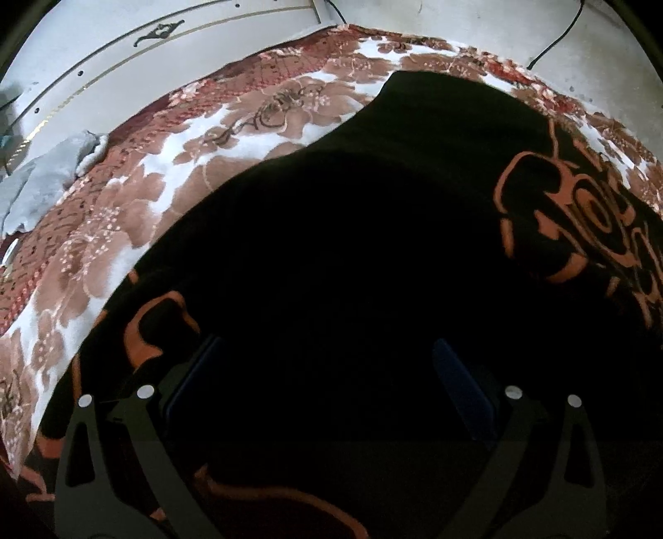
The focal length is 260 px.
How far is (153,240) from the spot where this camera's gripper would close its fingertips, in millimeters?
166

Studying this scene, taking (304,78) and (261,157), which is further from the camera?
(304,78)

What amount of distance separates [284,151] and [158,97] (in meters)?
0.507

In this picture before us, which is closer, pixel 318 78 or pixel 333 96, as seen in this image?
pixel 333 96

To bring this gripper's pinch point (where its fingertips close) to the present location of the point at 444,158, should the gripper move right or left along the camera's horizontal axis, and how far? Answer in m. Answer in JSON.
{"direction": "right", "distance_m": 0.083}

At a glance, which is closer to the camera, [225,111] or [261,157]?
[261,157]

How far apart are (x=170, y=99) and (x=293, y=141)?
411 mm

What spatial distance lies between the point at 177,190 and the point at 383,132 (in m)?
0.195

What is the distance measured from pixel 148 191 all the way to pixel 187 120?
0.187 meters

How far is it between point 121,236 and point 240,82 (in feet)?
1.279

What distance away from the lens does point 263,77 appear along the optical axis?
377mm

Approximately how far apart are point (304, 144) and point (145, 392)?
0.796 ft

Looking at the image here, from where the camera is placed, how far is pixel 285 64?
41.8 cm

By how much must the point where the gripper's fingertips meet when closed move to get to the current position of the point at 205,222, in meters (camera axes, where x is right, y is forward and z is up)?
(-0.076, 0.009, 0.065)

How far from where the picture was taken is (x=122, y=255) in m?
0.164

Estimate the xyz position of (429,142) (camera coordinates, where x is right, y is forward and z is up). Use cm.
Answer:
(7.7, 17.2, 10.0)

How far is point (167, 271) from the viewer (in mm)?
125

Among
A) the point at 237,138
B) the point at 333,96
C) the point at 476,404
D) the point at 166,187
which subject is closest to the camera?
the point at 476,404

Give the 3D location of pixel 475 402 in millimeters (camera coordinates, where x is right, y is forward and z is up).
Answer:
(49, 67, -45)

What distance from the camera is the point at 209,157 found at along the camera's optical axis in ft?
0.749

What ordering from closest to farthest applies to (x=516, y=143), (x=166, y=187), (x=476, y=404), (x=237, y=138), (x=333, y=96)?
(x=476, y=404) < (x=516, y=143) < (x=166, y=187) < (x=237, y=138) < (x=333, y=96)

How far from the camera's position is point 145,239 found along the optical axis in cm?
17.4

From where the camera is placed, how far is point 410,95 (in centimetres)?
21.1

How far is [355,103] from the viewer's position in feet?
0.918

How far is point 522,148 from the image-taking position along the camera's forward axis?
0.151 metres

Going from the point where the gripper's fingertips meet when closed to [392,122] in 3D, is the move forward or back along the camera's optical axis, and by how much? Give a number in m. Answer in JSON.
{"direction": "forward", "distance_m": 0.063}

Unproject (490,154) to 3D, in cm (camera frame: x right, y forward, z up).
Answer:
(12.6, 15.7, 9.1)
